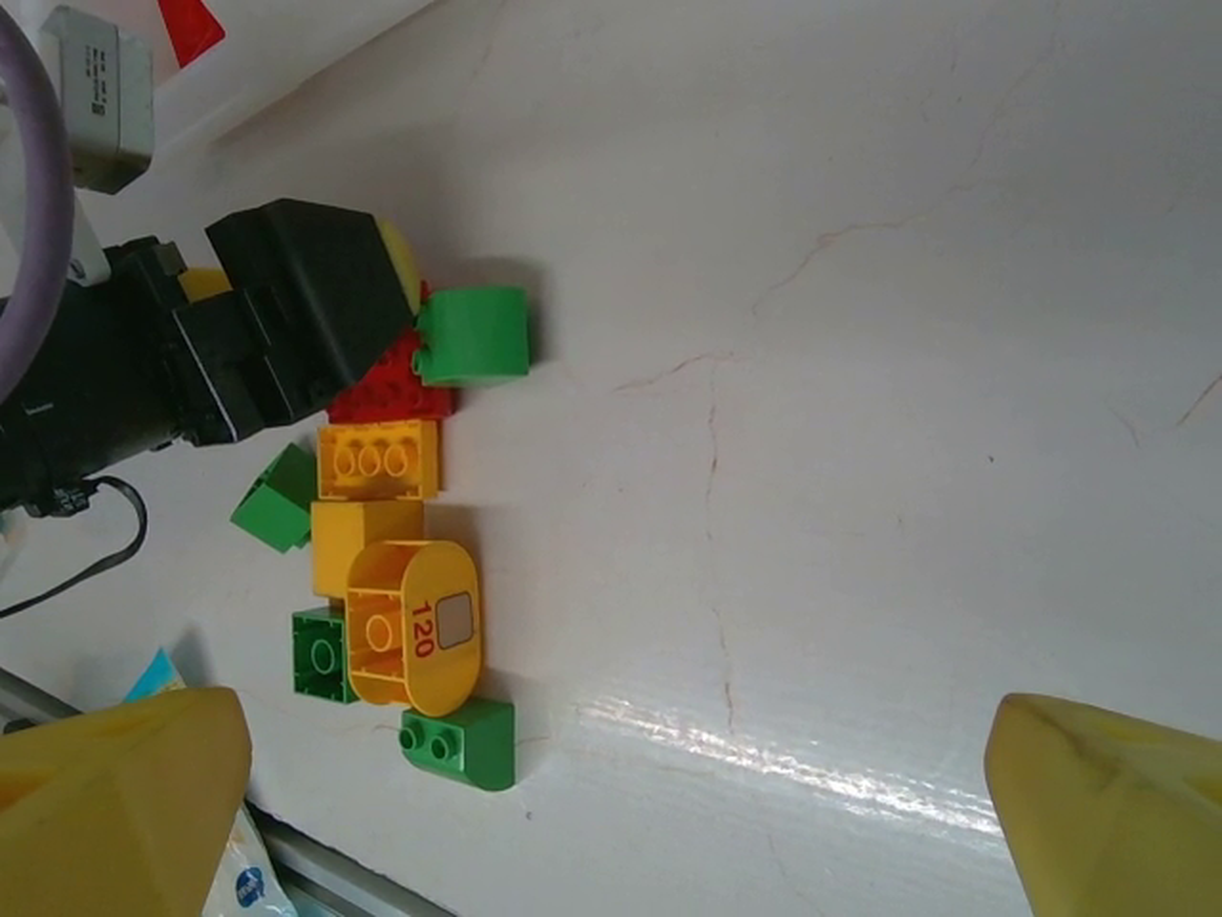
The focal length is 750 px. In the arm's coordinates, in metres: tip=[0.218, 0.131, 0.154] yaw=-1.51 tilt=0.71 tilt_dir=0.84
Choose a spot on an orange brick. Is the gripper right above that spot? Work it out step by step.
Orange brick: at (379, 461)
Where the gripper would land: (874, 584)
Gap right in the picture ≈ -0.194 m
Gap up in the picture ≈ 0.035 m
Picture right, in the arm's axes = (cos(yaw), sin(yaw)) = (cos(-1.51), sin(-1.51)) = (0.061, -0.998)
Picture up, in the arm's axes = (-sin(yaw), cos(yaw)) = (0.998, 0.061)
Move = gap right × picture right + gap up × picture up = -0.194 × (0.061, -0.998) + 0.035 × (0.998, 0.061) = (0.023, 0.196) m
New position = tip + move = (0.218, 0.131) + (0.023, 0.196) = (0.241, 0.327) m
Length of the move = √(0.023² + 0.196²) = 0.197 m
Lined up (within 0.02 m)? 0.197 ≥ 0.02, so no
